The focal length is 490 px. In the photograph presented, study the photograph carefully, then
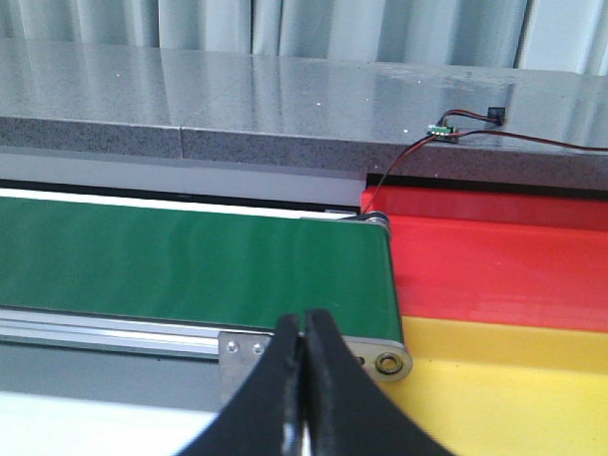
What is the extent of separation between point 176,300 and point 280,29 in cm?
94.4

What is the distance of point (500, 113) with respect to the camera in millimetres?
631

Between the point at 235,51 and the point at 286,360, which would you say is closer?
the point at 286,360

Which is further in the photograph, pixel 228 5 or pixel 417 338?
pixel 228 5

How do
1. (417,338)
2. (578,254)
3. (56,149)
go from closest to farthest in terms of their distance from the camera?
(417,338)
(578,254)
(56,149)

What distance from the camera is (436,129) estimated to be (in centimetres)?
55.7

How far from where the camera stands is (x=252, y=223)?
1.355 feet

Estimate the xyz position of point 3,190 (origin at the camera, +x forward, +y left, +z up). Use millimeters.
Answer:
(622, 380, 48)

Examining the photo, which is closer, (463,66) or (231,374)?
(231,374)

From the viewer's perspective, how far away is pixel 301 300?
12.62 inches

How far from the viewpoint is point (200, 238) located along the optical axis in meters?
0.386

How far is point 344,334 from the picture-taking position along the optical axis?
293 mm

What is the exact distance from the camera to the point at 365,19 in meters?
1.100

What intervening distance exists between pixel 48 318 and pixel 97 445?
81mm

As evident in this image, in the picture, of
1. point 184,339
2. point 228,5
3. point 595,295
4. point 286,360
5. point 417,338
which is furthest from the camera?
point 228,5

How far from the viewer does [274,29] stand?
3.634 ft

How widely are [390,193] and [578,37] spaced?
0.745 meters

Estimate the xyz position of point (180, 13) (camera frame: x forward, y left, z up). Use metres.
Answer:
(1.127, 0.285, 0.494)

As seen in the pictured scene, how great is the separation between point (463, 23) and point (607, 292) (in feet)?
2.700

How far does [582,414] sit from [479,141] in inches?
12.36

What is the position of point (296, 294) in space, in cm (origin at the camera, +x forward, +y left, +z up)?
(32.6, 0.5, -4.4)

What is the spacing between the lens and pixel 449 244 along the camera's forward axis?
0.533 meters

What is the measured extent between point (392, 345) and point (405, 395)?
0.076m
